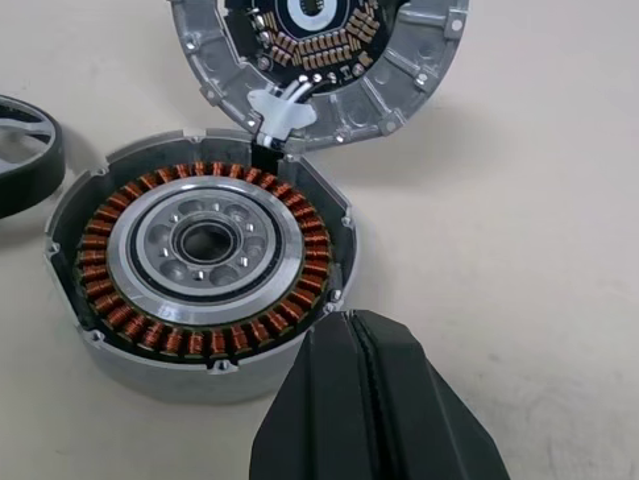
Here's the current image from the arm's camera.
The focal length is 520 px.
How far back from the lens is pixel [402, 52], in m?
That's 0.165m.

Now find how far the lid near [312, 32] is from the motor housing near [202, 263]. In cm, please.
Somewhere around 8.2cm.

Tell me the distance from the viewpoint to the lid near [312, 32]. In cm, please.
It's roughly 17.1cm from the lens.

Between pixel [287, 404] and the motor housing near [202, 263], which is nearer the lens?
That would be pixel [287, 404].

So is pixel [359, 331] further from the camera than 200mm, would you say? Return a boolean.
false

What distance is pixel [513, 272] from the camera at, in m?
Maybe 0.199m.

